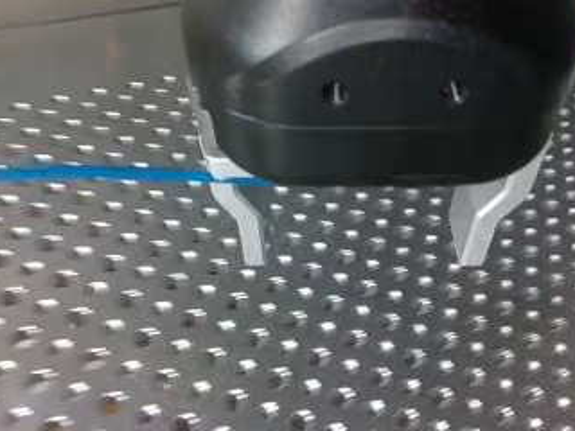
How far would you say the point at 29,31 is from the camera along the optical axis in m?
0.33

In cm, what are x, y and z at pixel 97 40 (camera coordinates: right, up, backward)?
(-11.3, 10.5, -33.9)

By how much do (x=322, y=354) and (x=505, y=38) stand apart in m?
0.18

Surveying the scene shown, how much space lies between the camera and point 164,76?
1.084ft

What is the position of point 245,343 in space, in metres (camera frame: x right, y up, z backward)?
(-0.018, -0.055, -0.232)

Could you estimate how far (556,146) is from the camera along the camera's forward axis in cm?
35.9

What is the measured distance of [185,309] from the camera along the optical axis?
0.779 feet

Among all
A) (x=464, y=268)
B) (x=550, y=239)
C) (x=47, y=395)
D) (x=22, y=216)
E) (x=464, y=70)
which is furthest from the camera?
(x=550, y=239)

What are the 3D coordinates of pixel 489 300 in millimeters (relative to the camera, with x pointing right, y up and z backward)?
(102, -43, -269)

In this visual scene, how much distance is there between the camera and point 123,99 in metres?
0.31

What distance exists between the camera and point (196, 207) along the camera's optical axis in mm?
274

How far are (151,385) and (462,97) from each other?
0.585 feet

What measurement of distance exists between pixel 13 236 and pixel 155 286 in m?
0.07

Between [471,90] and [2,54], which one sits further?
[2,54]

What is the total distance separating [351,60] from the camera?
7.4cm

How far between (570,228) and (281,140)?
11.10 inches

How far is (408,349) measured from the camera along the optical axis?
0.24m

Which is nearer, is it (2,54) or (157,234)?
(157,234)

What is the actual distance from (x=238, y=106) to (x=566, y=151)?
338mm

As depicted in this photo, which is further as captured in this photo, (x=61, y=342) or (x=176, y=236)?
(x=176, y=236)

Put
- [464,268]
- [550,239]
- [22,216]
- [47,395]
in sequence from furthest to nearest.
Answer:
1. [550,239]
2. [464,268]
3. [22,216]
4. [47,395]

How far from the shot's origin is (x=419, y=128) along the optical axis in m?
0.08
